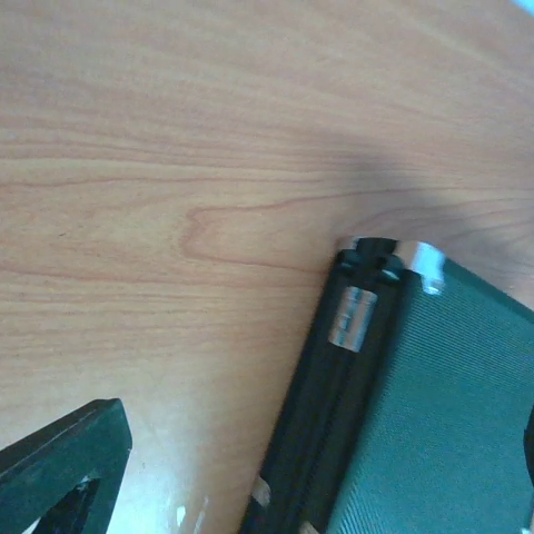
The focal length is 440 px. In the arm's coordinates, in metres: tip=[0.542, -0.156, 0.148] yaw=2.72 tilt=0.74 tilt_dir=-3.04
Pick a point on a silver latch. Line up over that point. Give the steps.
Silver latch: at (352, 322)
Where the gripper would land: (152, 326)
Error right in the image ≈ 0.088 m
Error up in the image ≈ -0.004 m
Image right, in the arm's axes = (cos(yaw), sin(yaw)) = (cos(2.72), sin(2.72)) = (-0.912, 0.409)
Image up, in the arm's axes = (-sin(yaw), cos(yaw)) = (-0.409, -0.912)
Move = error right · image right + error up · image up = 0.088 · (-0.912, 0.409) + (-0.004) · (-0.409, -0.912) = (-0.079, 0.040) m
Goal = tip + move = (0.542, -0.156) + (-0.079, 0.040) = (0.463, -0.116) m
Length of the move = √((-0.079)² + 0.040²) = 0.089 m
Lined up already (within 0.02 m)? 0.089 ≥ 0.02, so no
